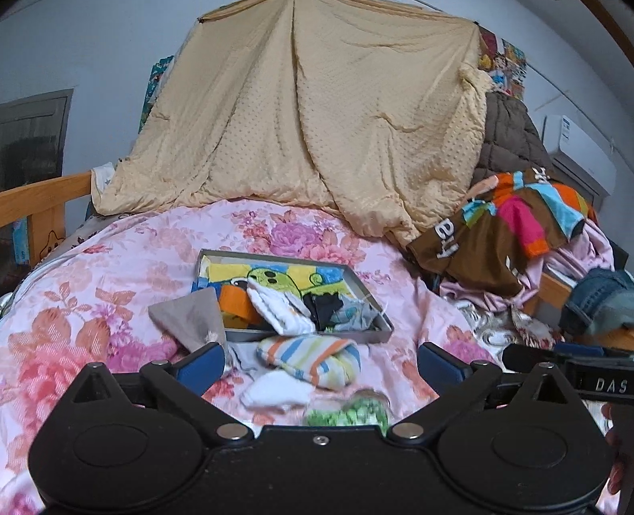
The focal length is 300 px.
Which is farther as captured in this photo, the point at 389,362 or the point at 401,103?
the point at 401,103

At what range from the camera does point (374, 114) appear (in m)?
1.015

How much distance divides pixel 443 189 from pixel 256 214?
546 mm

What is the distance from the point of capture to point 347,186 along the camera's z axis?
0.854m

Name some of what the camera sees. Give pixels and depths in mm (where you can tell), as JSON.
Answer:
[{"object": "grey pouch", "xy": [189, 317], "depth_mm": 389}, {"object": "wooden bed rail", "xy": [33, 201]}, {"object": "shallow grey tray", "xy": [380, 313], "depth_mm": 517}, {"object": "black sock", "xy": [326, 307], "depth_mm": 488}, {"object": "brown multicoloured shirt", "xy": [498, 233], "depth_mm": 612}, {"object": "yellow blanket", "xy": [318, 137], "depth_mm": 922}]

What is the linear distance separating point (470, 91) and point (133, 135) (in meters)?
1.341

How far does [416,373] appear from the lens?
1.417 ft

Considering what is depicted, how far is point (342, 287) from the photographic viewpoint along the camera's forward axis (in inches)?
27.02

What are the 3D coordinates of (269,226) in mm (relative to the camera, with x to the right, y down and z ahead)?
(-118, -78, 743)

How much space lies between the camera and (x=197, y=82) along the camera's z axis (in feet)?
3.103

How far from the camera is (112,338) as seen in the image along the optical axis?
0.937ft

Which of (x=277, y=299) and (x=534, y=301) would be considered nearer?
(x=277, y=299)

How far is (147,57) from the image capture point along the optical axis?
966mm

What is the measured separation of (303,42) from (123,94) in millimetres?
829

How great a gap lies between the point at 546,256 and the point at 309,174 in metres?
0.692

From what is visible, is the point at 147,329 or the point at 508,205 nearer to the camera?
the point at 147,329

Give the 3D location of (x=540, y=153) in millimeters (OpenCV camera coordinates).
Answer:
(814, -395, 827)

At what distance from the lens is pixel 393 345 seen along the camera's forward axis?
0.523 metres
